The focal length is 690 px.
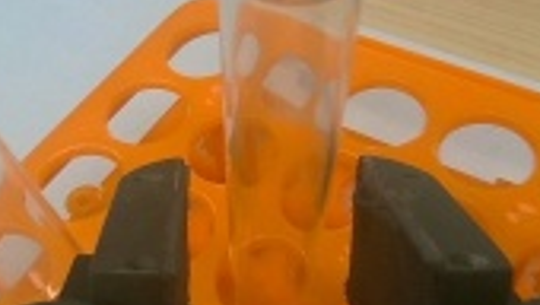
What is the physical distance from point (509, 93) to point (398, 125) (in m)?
0.023

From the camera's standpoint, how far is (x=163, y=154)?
0.144m

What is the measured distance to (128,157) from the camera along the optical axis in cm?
14.4

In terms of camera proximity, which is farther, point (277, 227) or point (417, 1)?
point (417, 1)

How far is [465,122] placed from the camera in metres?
0.144

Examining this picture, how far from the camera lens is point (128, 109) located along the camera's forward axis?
15.9 centimetres

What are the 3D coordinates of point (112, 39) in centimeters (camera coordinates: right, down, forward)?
(-5.6, -4.0, 24.7)

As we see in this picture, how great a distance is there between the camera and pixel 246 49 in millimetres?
65

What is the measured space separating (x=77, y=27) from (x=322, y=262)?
0.165 metres

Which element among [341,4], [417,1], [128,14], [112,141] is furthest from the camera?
[417,1]

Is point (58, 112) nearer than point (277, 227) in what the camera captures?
No

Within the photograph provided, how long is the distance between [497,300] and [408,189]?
0.020 metres

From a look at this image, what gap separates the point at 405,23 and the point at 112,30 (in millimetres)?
109

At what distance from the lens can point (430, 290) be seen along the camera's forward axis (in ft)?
0.242

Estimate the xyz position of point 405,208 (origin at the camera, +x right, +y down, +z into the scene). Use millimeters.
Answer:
(16, 7, 85)

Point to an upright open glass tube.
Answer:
(287,49)

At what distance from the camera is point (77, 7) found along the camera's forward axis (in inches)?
10.27

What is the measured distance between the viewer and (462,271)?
73mm
